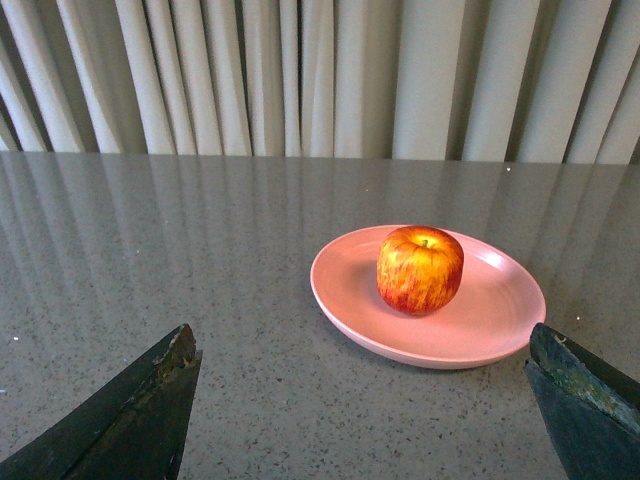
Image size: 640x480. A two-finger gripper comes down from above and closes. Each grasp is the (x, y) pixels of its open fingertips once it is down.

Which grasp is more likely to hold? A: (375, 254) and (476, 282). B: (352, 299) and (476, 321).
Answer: A

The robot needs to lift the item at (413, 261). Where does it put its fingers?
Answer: [[365, 265], [473, 282]]

